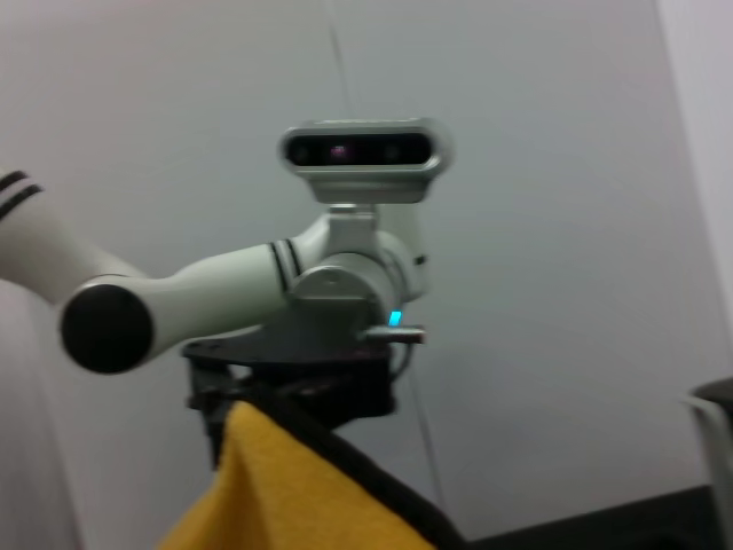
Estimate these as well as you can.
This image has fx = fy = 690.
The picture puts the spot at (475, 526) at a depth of 31 in.
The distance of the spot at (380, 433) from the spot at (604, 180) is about 16 in.
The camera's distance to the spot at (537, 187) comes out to 32 in.
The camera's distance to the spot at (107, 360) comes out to 17 in.
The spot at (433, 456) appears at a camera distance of 31 in.
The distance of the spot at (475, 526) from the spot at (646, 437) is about 9 in.
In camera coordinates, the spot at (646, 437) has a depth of 32 in.
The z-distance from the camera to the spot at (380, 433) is 31 in.
